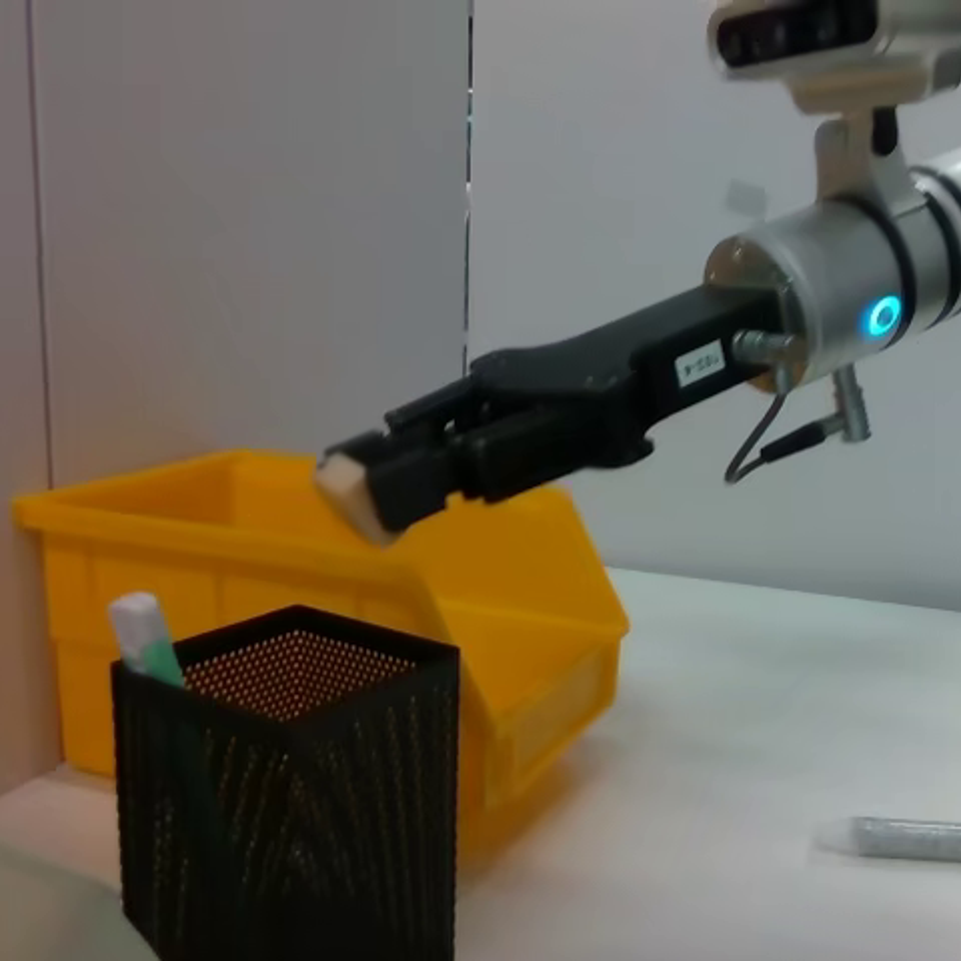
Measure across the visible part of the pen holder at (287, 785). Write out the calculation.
True span: about 9.7 cm
Edges: (117, 783), (455, 783)
Span in the image = 455 - 117 = 338 px
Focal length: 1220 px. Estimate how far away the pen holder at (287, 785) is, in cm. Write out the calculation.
Depth = focal length * true span / span in the image = 1220 * 9.7 / 338 = 35.0 cm
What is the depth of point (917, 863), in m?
0.481
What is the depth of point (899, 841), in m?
0.480
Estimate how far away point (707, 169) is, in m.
0.824
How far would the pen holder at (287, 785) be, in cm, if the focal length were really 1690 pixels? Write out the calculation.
Depth = focal length * true span / span in the image = 1690 * 9.7 / 338 = 48.5 cm
